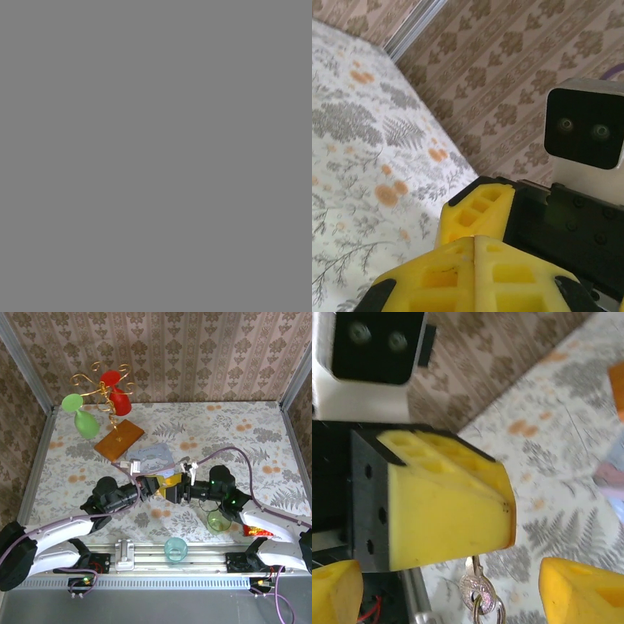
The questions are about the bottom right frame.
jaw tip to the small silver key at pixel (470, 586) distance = 0.9 cm
